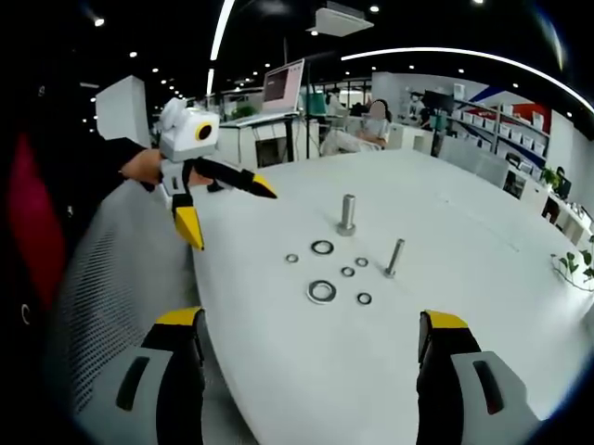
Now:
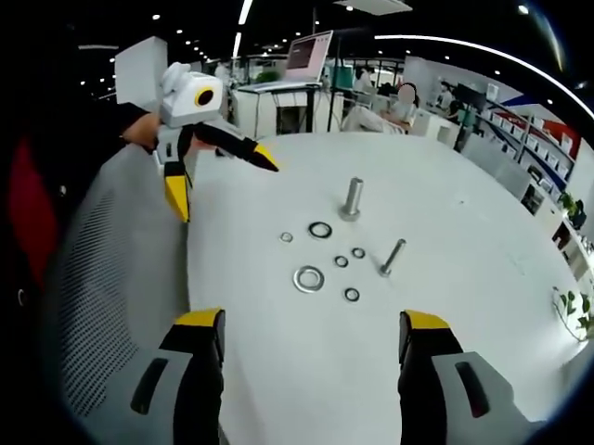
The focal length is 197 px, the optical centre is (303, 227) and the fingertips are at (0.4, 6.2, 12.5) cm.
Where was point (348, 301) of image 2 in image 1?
[361, 304]
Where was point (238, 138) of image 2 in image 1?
[237, 170]
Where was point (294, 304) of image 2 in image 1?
[312, 316]
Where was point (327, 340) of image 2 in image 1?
[349, 343]
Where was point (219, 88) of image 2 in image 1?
[216, 123]
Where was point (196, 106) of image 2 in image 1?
[196, 140]
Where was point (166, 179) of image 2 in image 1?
[176, 210]
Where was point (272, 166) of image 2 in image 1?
[271, 194]
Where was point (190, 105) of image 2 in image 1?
[191, 139]
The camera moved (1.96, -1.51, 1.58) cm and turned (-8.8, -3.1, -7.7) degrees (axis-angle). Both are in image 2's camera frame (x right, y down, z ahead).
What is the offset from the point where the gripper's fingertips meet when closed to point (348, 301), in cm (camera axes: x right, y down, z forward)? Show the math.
In image 1: (361, 304)
Lens distortion: too large to triangulate
Depth by eye ≈ 20.4 cm
Right of the camera ≈ 4.9 cm
Down from the camera ≈ 8.2 cm
From the fingertips = (right, down, depth) − fingertips = (4.9, 8.2, 20.4) − (0.4, 6.2, 12.5) = (4.5, 2.0, 7.9) cm
Would the fingertips close on that exact spot? no
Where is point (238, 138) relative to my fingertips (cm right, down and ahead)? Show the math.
In image 1: (237, 170)
Lens distortion: too large to triangulate
Depth by eye ≈ 24.5 cm
Right of the camera ≈ -9.1 cm
Down from the camera ≈ -12.4 cm
From the fingertips = (right, down, depth) − fingertips = (-9.1, -12.4, 24.5) − (0.4, 6.2, 12.5) = (-9.5, -18.6, 12.0) cm
Would the fingertips close on that exact spot? no
